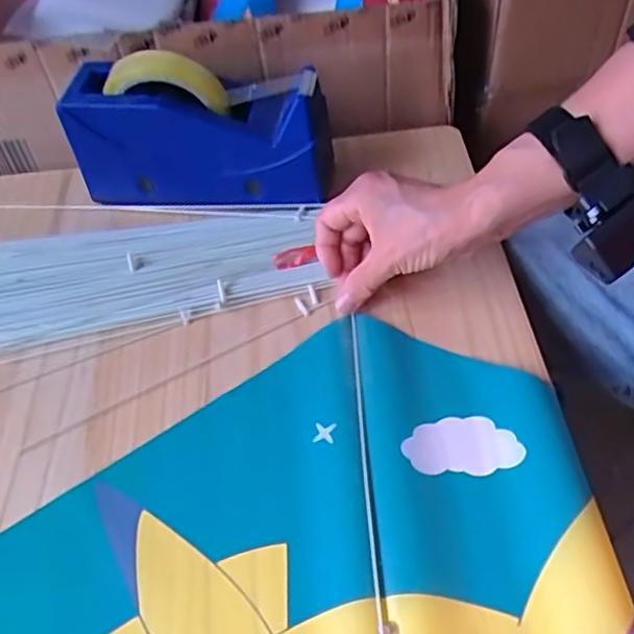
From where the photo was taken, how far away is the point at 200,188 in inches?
20.64

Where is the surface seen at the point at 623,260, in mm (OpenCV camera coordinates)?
(166, -31, 343)

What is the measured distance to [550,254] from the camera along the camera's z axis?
475mm

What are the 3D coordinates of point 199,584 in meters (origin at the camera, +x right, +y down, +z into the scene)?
(-0.065, 0.148, 0.351)

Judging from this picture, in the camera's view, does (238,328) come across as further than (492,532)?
Yes

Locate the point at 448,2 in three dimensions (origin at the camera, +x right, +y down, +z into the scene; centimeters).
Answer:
(10.9, -26.0, 52.4)

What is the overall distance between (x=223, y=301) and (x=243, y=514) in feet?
0.532

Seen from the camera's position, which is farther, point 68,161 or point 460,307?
point 68,161

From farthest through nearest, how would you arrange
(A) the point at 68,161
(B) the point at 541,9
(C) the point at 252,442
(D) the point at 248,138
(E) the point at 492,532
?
(A) the point at 68,161
(B) the point at 541,9
(D) the point at 248,138
(C) the point at 252,442
(E) the point at 492,532

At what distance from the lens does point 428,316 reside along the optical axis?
451mm

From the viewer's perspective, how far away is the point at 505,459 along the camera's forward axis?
1.237 feet

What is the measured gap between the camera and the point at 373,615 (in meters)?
0.330

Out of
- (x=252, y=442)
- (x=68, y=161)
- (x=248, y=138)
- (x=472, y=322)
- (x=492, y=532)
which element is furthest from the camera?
(x=68, y=161)

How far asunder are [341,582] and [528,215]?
236mm

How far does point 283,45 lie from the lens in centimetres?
55.5

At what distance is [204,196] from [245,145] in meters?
0.062

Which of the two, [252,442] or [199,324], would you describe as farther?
[199,324]

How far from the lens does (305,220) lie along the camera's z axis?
1.679 ft

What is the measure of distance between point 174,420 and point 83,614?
4.81 inches

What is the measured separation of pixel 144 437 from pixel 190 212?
0.697ft

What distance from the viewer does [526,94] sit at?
1.993 feet

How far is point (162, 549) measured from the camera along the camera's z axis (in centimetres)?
36.6

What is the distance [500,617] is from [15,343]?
0.370 metres
